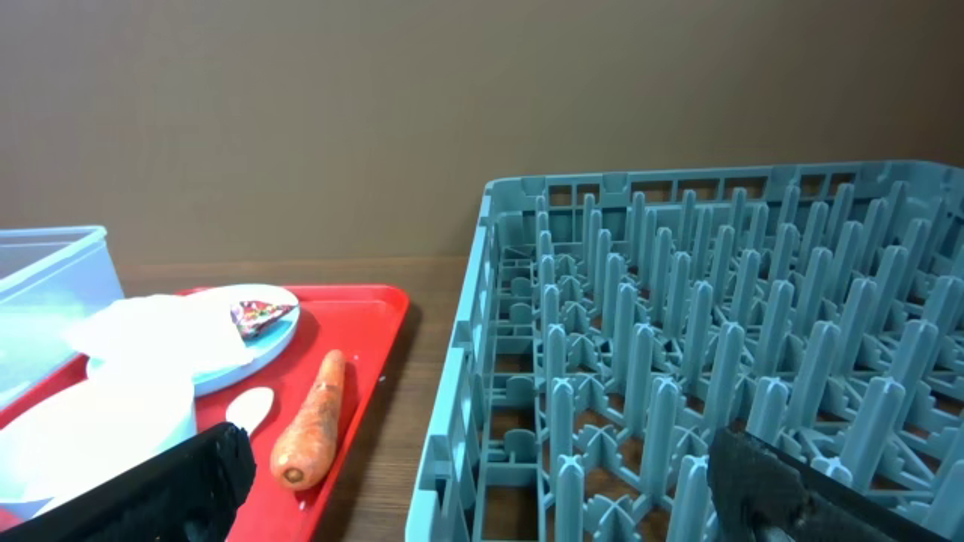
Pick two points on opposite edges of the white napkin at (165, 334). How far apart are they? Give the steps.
True size: about 14.9 cm
Edge pixels: (65, 334), (238, 334)
Size in pixels = 238 - 65 = 173 px
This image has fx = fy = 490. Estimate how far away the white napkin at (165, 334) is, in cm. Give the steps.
Depth = focal length * true size / size in pixels = 490 * 14.9 / 173 = 42.2 cm
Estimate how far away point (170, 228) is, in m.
0.668
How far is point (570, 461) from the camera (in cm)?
20.8
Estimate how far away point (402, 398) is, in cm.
39.3
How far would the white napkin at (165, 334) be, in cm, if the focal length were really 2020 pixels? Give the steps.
Depth = focal length * true size / size in pixels = 2020 * 14.9 / 173 = 174.0 cm
